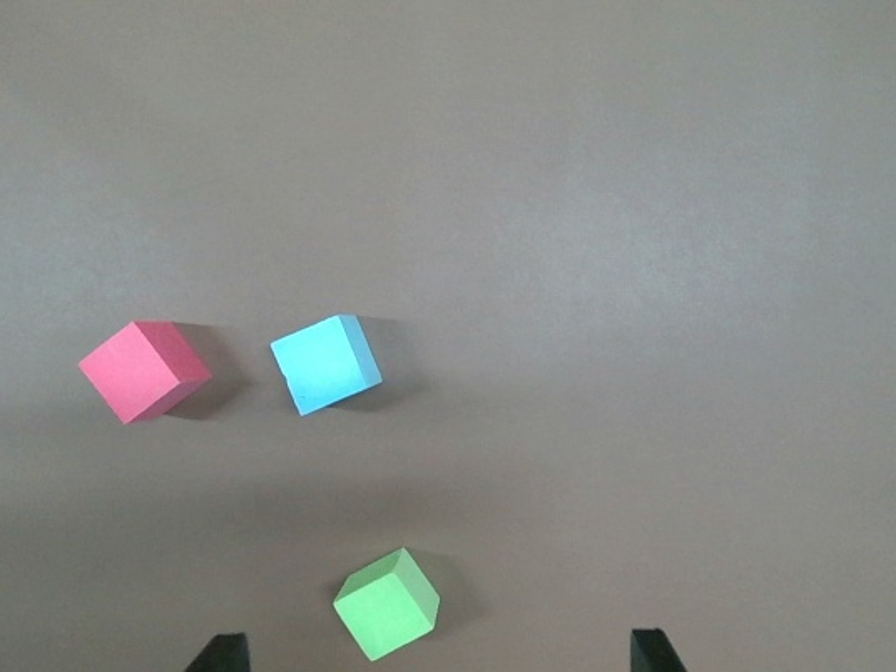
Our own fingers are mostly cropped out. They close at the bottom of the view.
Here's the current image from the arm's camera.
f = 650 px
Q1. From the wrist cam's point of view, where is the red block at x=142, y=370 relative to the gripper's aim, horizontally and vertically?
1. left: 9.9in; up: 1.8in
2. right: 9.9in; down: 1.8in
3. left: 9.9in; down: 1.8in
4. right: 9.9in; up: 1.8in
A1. 1

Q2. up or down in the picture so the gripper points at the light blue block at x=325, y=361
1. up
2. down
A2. 1

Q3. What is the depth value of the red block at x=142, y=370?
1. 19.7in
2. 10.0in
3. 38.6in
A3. 1

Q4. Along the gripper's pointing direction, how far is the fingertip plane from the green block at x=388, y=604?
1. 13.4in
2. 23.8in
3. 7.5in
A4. 1

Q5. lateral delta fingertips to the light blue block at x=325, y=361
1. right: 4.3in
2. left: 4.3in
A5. 2

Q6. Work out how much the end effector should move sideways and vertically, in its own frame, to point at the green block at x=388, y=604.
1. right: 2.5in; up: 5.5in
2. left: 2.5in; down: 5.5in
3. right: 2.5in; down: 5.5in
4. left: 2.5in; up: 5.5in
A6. 2

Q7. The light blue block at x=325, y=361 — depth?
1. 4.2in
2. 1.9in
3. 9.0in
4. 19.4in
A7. 4

